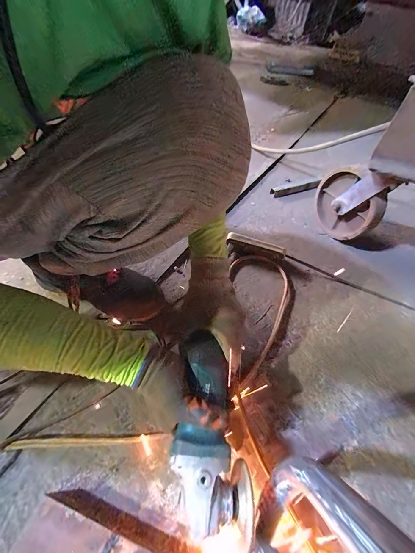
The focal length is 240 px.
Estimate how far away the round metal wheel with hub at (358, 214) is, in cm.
68.9
